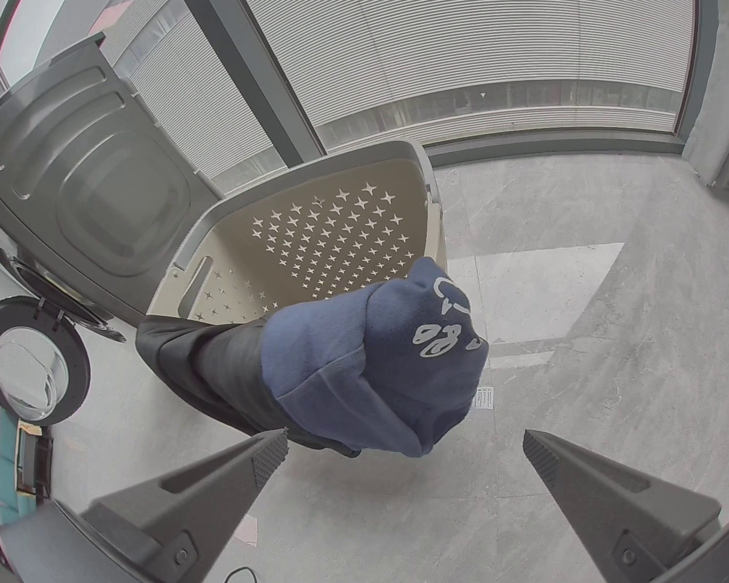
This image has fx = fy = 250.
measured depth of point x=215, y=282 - 397 mm
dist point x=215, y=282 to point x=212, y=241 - 68 mm
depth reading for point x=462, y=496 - 314 mm
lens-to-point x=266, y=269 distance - 478 mm
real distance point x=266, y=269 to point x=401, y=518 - 508 mm
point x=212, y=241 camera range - 395 mm
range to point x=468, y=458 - 344 mm
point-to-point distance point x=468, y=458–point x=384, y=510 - 175 mm
